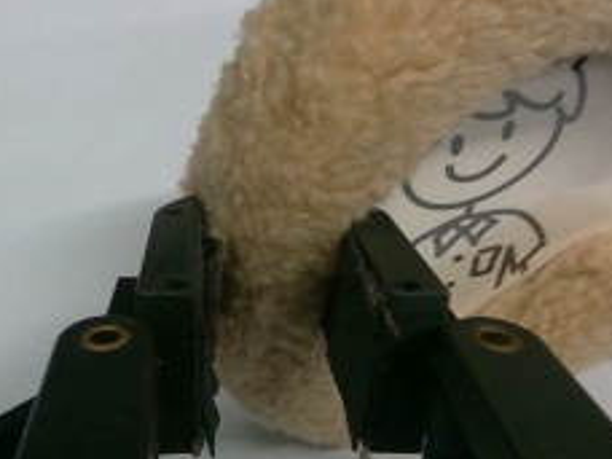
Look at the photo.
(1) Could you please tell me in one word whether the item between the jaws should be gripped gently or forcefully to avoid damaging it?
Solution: Gently
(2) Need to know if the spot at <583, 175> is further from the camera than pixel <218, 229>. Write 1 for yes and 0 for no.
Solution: 1
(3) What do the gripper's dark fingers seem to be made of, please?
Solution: They seem to be made of a hard black material, such as plastic or metal.
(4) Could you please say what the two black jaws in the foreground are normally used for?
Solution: Gripping and holding objects
